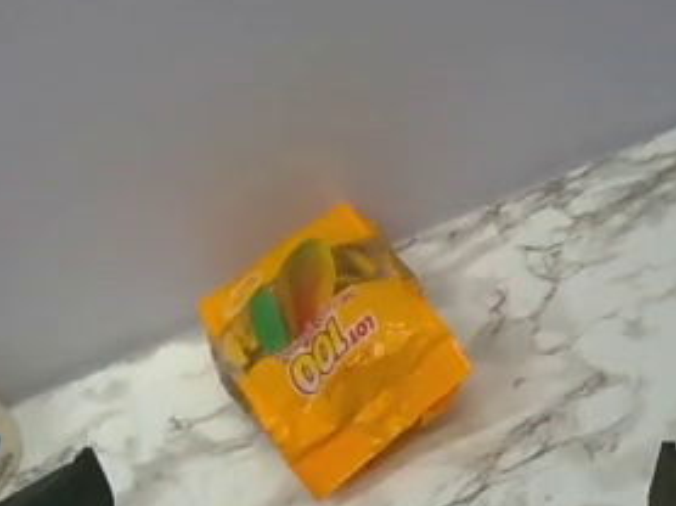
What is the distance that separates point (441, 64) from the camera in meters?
0.641

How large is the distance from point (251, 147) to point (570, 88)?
0.729ft

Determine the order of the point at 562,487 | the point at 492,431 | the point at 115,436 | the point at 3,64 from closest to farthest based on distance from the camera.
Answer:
the point at 562,487 → the point at 492,431 → the point at 3,64 → the point at 115,436

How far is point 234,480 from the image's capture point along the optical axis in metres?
0.619

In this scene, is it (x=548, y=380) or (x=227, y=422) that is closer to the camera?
(x=548, y=380)

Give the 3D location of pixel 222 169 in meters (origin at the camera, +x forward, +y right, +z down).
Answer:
(0.669, -0.078, -0.055)

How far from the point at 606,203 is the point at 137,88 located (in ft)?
1.052

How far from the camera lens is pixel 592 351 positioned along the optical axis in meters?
0.575

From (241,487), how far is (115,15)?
299mm

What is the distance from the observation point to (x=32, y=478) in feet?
2.303

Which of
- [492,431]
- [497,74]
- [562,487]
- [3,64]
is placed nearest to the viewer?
[562,487]

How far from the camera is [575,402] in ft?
1.814

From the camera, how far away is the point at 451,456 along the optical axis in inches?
22.14

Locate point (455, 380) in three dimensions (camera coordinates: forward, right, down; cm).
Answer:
(53.9, 6.7, 7.3)

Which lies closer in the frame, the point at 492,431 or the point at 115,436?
the point at 492,431

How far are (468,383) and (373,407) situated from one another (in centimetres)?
7.2

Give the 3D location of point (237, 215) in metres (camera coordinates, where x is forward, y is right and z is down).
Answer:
(0.694, -0.071, -0.025)

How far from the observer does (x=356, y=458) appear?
0.558 m

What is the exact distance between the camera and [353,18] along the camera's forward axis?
2.015ft

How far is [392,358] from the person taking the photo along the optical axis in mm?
552

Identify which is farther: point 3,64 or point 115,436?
point 115,436

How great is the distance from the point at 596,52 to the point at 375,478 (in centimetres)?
32.1

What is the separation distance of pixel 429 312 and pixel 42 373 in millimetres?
357
